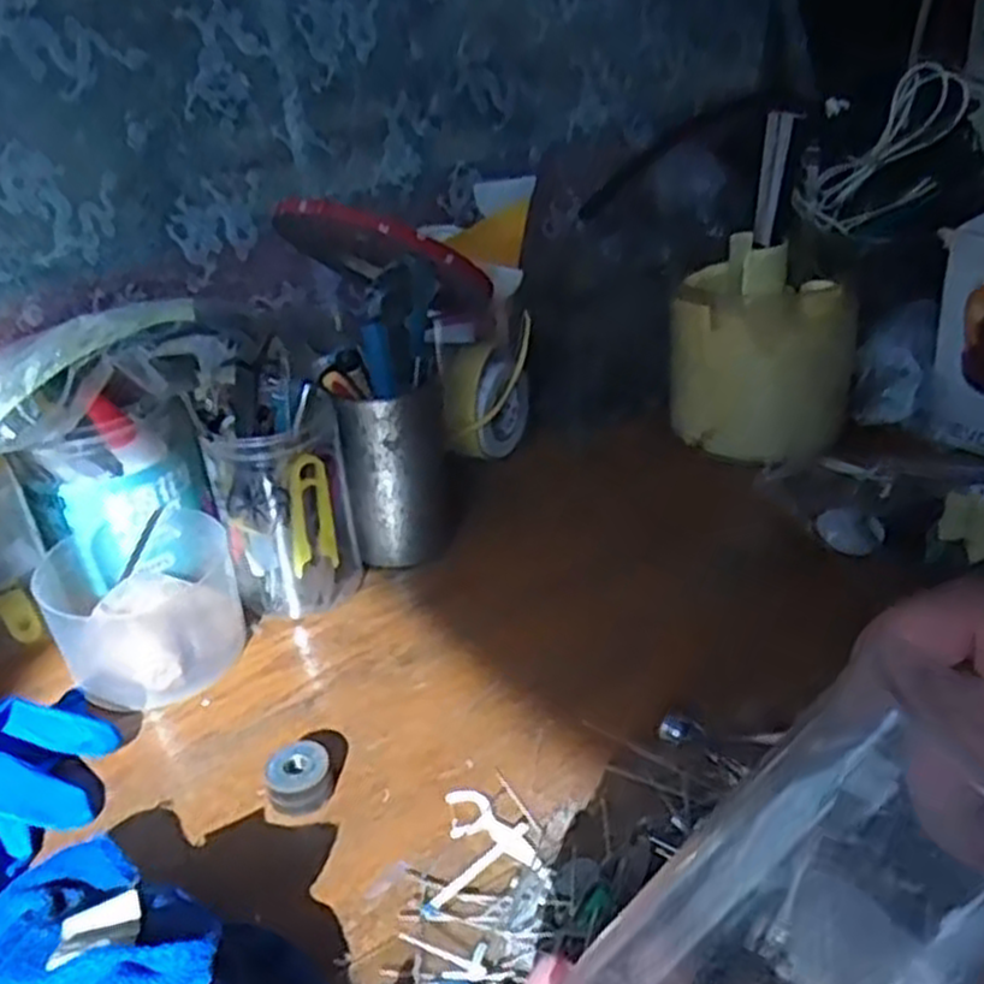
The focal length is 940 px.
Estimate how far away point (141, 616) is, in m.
0.478
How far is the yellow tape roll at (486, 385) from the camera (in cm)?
64.4
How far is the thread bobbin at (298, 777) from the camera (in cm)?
42.0
